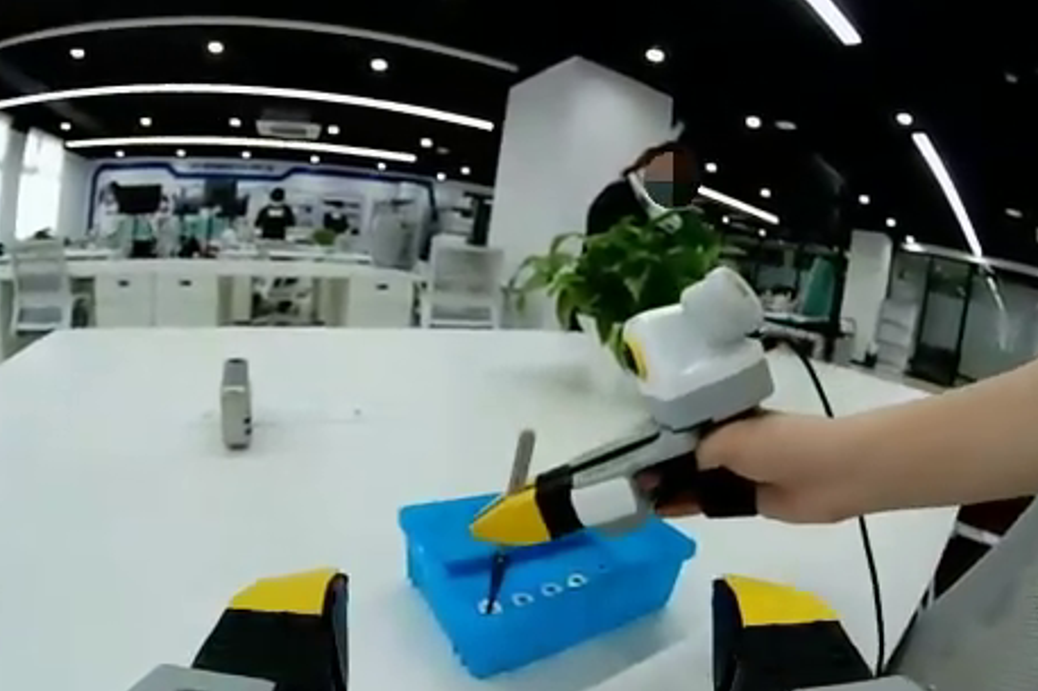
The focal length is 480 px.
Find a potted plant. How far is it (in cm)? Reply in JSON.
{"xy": [633, 268], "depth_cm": 70.8}
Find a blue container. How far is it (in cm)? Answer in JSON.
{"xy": [628, 585], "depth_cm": 25.6}
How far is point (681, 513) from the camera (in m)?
0.259
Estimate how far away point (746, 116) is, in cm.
353.4
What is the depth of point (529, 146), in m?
3.464
